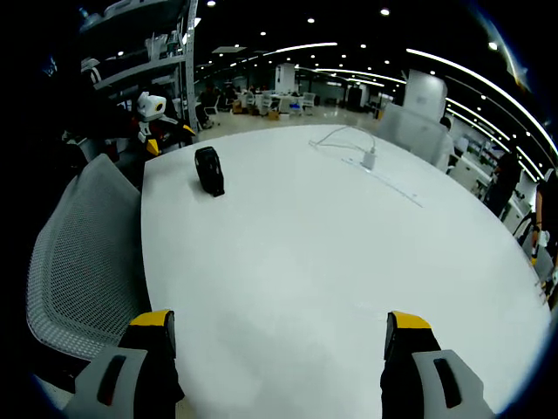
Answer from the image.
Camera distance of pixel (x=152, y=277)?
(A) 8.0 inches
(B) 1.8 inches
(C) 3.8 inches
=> A
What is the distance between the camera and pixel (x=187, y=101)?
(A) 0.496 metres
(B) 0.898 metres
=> B
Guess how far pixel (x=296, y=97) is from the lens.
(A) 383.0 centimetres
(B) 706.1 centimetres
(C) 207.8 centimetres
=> A
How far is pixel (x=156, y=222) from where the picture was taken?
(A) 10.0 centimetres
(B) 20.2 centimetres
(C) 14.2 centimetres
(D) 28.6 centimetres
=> D
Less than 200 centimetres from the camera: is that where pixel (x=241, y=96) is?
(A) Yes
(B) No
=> B
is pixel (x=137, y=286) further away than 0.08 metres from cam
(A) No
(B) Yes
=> B
